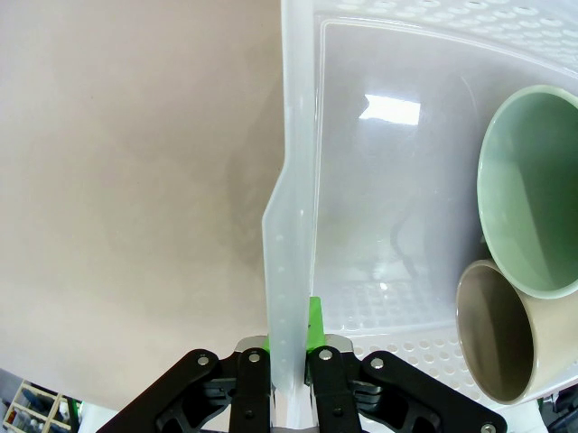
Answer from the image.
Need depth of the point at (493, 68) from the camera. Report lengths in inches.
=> Roughly 5.1in.
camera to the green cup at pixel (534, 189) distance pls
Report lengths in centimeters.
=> Roughly 15.4cm.
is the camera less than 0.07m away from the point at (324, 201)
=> No.
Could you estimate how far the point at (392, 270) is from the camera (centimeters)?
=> Roughly 18.9cm.
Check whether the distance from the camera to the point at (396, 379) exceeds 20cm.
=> No.
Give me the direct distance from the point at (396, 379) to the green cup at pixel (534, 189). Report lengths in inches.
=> Roughly 5.8in.
